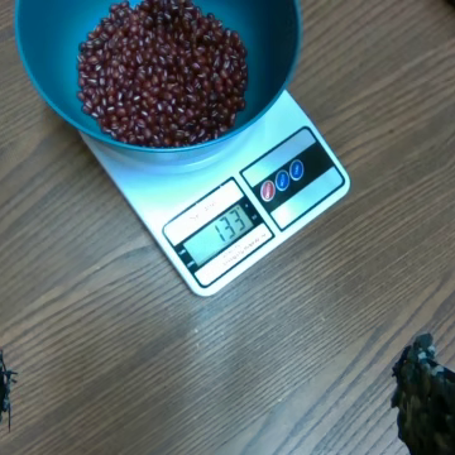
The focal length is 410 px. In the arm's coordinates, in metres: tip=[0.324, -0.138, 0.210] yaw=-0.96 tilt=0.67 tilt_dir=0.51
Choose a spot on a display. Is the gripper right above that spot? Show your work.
Display: at (225, 229)
Spot straight below the gripper: (182, 333)
Error right in the image ≈ 0.030 m
Error up in the image ≈ 0.076 m
Image right, in the arm's axes = (cos(yaw), sin(yaw)) = (cos(-0.96), sin(-0.96)) = (0.574, -0.819)
Image up, in the arm's axes = (-sin(yaw), cos(yaw)) = (0.819, 0.574)
Move = error right × image right + error up × image up = 0.030 × (0.574, -0.819) + 0.076 × (0.819, 0.574) = (0.079, 0.019) m
Target = tip + move = (0.324, -0.138) + (0.079, 0.019) = (0.403, -0.119) m
Length of the move = √(0.079² + 0.019²) = 0.081 m
Lined up (within 0.02 m)? 0.081 ≥ 0.02, so no
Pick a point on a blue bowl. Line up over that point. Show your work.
Blue bowl: at (54, 23)
Spot straight below the gripper: (182, 333)
Error right in the image ≈ -0.088 m
Error up in the image ≈ 0.196 m
Image right, in the arm's axes = (cos(yaw), sin(yaw)) = (cos(-0.96), sin(-0.96)) = (0.574, -0.819)
Image up, in the arm's axes = (-sin(yaw), cos(yaw)) = (0.819, 0.574)
Move = error right × image right + error up × image up = -0.088 × (0.574, -0.819) + 0.196 × (0.819, 0.574) = (0.110, 0.185) m
Target = tip + move = (0.324, -0.138) + (0.110, 0.185) = (0.434, 0.047) m
Length of the move = √(0.110² + 0.185²) = 0.215 m
Lined up already (within 0.02 m)? 0.215 ≥ 0.02, so no
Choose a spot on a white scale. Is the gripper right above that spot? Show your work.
White scale: at (223, 200)
Spot straight below the gripper: (182, 333)
Error right in the image ≈ 0.027 m
Error up in the image ≈ 0.097 m
Image right, in the arm's axes = (cos(yaw), sin(yaw)) = (cos(-0.96), sin(-0.96)) = (0.574, -0.819)
Image up, in the arm's axes = (-sin(yaw), cos(yaw)) = (0.819, 0.574)
Move = error right × image right + error up × image up = 0.027 × (0.574, -0.819) + 0.097 × (0.819, 0.574) = (0.095, 0.034) m
Target = tip + move = (0.324, -0.138) + (0.095, 0.034) = (0.419, -0.104) m
Length of the move = √(0.095² + 0.034²) = 0.101 m
Lined up (within 0.02 m)? 0.101 ≥ 0.02, so no
